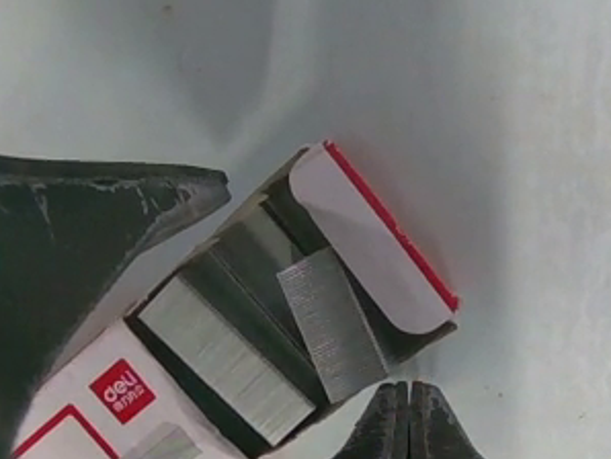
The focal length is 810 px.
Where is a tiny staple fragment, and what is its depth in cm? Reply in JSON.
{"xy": [341, 347], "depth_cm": 14.6}
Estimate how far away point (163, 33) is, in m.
0.145
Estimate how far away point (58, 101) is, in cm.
15.1
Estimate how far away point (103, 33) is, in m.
0.146
